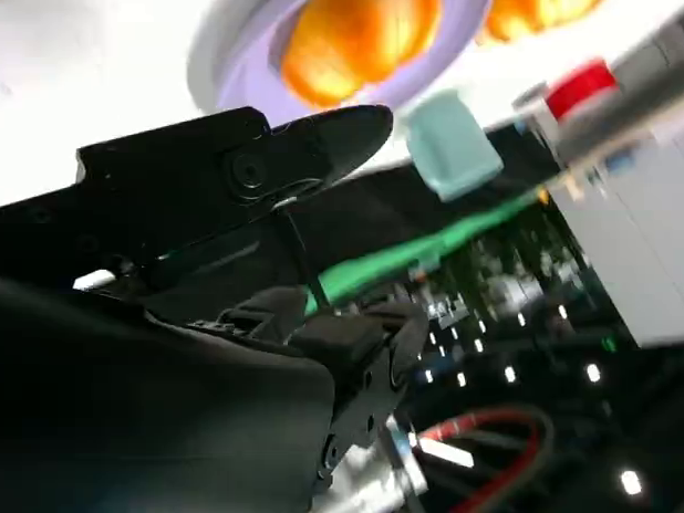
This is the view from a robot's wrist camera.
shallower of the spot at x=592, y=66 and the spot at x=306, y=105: the spot at x=306, y=105
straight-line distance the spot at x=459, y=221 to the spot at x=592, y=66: 17.2 inches
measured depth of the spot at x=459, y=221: 39.9 inches
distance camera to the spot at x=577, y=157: 72.5 inches
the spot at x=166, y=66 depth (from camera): 9.1 inches
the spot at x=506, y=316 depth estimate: 174.2 inches
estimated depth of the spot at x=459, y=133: 18.3 inches
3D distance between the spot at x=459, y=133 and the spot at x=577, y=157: 65.3 inches
